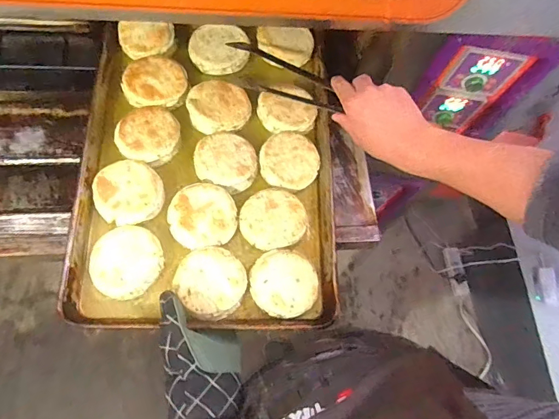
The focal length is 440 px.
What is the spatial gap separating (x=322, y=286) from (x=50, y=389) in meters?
1.062

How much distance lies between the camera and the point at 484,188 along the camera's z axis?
483 millimetres

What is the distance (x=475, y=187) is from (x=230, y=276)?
13.87 inches

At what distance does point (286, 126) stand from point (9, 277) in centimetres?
113.4

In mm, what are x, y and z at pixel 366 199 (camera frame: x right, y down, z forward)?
(152, -18, 766)

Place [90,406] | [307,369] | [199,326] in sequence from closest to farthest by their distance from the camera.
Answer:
[307,369]
[199,326]
[90,406]

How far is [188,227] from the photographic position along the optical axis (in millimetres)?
650

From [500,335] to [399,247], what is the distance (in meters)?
0.431

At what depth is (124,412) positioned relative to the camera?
1345 mm

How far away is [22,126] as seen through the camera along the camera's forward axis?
0.728 m

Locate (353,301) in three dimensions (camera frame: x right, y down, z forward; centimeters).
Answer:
(25.9, 32.1, 152.6)

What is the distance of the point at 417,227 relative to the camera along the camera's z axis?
1593 mm

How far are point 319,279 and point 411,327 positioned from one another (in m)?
1.032

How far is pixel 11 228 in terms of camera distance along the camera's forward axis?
2.176ft

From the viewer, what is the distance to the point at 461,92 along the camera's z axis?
727 mm

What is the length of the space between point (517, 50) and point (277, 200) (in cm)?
40.6

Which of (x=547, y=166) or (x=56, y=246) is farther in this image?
(x=56, y=246)

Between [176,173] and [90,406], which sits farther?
[90,406]

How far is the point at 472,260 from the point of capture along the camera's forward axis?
148.4 cm

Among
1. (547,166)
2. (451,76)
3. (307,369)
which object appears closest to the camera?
(547,166)

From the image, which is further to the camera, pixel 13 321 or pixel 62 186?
pixel 13 321

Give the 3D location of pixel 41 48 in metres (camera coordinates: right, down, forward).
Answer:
(-0.421, -0.285, 0.773)

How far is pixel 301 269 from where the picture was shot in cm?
66.4
